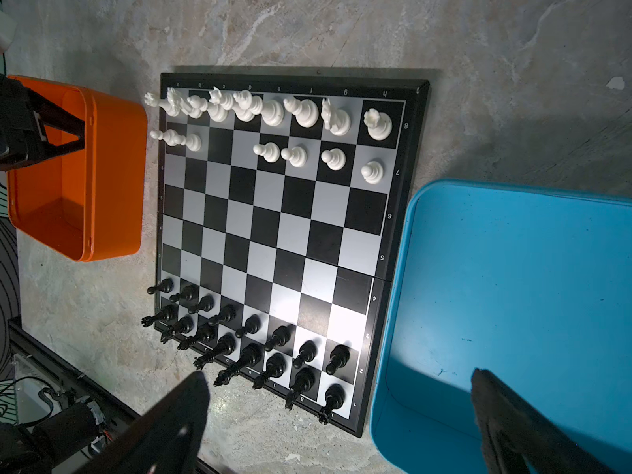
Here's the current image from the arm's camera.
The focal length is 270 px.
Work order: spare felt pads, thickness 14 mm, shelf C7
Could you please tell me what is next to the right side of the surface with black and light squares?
A blue tray is next to its right side.
is the blue tray at pixel (563,287) further away than 0.3 m from cam
Reply YES or NO.
NO.
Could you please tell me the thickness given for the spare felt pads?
The thickness given for the spare felt pads is 14 mm.
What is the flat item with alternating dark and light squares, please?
A chessboard
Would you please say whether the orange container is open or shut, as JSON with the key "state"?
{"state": "open"}
